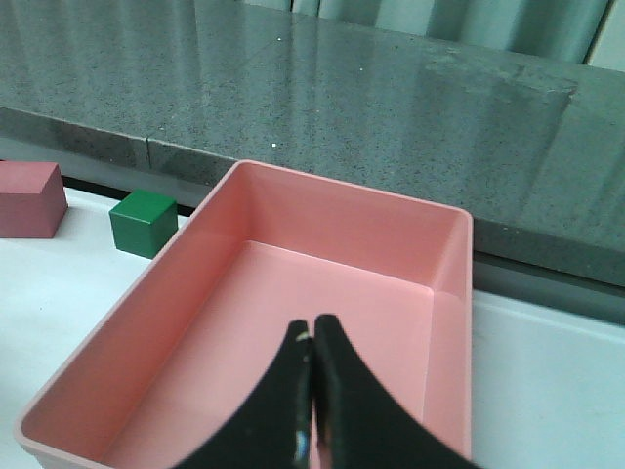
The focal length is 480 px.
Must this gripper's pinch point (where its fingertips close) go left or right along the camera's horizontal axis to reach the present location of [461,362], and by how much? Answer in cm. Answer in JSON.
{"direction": "right", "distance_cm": 10.4}

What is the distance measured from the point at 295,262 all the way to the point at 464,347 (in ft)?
0.734

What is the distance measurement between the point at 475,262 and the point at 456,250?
0.062 m

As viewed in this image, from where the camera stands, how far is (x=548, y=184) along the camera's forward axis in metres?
0.539

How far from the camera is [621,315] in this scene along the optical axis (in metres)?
0.502

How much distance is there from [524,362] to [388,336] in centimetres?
12.9

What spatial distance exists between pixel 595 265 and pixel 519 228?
0.082m

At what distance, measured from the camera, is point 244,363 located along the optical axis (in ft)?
1.355

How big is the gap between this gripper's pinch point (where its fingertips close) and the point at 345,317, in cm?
36.0

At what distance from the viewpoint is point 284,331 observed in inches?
17.52

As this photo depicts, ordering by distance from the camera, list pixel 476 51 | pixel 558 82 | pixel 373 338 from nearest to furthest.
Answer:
pixel 373 338 → pixel 558 82 → pixel 476 51

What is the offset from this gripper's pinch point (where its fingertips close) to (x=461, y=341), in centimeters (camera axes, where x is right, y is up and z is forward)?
(10.9, -5.5, 24.0)

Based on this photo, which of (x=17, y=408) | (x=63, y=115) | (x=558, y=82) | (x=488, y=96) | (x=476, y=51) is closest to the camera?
(x=17, y=408)

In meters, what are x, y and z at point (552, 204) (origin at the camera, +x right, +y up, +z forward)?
(0.253, 0.019, 0.505)

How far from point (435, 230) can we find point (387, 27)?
2.279 feet

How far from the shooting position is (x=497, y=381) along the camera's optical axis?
43.5cm

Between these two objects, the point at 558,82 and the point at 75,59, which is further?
the point at 558,82

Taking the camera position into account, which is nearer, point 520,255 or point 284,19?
point 520,255

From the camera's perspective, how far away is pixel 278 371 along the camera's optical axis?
87 mm

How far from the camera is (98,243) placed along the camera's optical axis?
0.522 metres

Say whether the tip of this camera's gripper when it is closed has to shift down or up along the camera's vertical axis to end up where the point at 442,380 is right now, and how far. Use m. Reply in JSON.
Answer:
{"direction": "down", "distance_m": 0.090}

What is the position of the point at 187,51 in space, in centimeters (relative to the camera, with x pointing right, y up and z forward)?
(-18.9, 26.5, 74.7)

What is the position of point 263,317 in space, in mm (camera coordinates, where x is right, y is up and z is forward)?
(-44, -89, 456)

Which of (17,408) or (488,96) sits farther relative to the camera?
(488,96)

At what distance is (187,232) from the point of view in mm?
401

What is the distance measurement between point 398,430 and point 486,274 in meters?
0.481

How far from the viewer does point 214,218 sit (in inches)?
17.62
